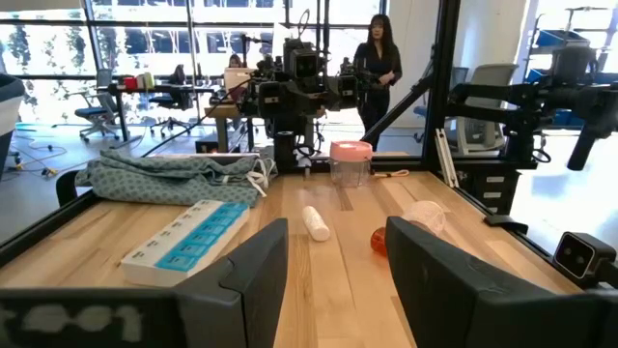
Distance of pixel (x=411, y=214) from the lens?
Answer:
0.47 m
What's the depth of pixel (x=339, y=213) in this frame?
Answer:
0.57 m
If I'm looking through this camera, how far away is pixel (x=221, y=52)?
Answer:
3.91 m
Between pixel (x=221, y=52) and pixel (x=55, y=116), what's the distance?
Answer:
2.48 m
